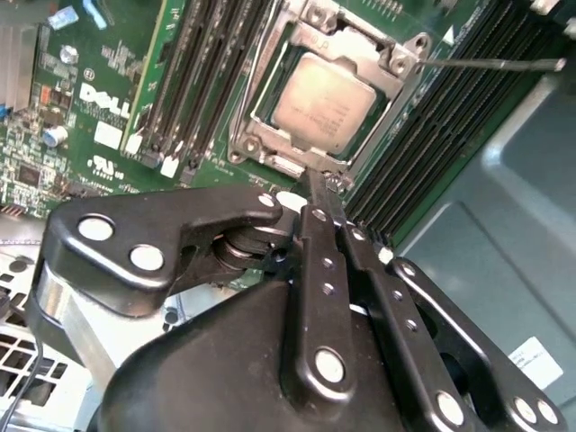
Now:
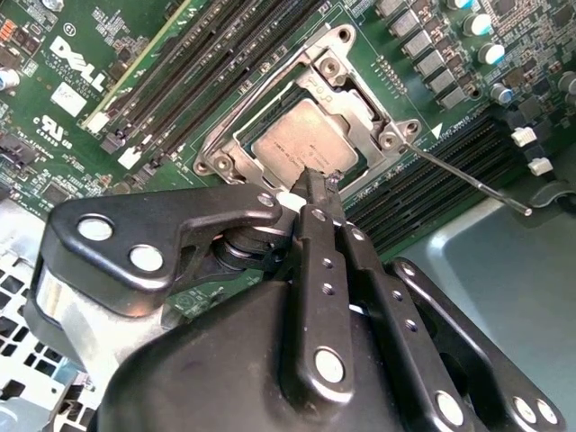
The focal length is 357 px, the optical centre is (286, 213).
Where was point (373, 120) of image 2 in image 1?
[378, 50]
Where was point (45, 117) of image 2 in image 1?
[95, 157]
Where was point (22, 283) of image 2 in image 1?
hidden
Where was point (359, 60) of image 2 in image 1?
out of view
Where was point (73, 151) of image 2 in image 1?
[126, 180]
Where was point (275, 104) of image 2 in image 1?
[280, 72]
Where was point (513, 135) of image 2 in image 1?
[534, 4]
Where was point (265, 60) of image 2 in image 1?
[255, 34]
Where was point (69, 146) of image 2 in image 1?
[121, 176]
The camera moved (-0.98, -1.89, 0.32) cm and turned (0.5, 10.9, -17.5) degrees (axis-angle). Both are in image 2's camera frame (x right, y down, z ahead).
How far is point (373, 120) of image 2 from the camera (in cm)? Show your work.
Same point in image 1: (378, 50)
Lens distortion: small
With the camera's turn undone = (378, 50) rotated by (-0.5, -10.9, 17.5) degrees = (351, 84)
Parallax in y = 84 - 120 = -36 px
Pixels from centre = 84 - 213 = -129 px
Depth = (focal length * move down - pixels from centre * move ahead) / parallax = (357 * (-1.89) - (-129) * 0.32) / (-36) = (-674.73 - (-41.28)) / (-36) = -633.45 / (-36) = 17.6 cm
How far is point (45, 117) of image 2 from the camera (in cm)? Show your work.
Same point in image 1: (95, 157)
Lens distortion: small
With the camera's turn undone = (95, 157) rotated by (-0.5, -10.9, 17.5) degrees = (28, 80)
Parallax in y = 80 - 117 = -37 px
Pixels from centre = 80 - 213 = -133 px
Depth = (focal length * move down - pixels from centre * move ahead) / parallax = (357 * (-1.89) - (-133) * 0.32) / (-37) = (-674.73 - (-42.56)) / (-37) = -632.17 / (-37) = 17.1 cm
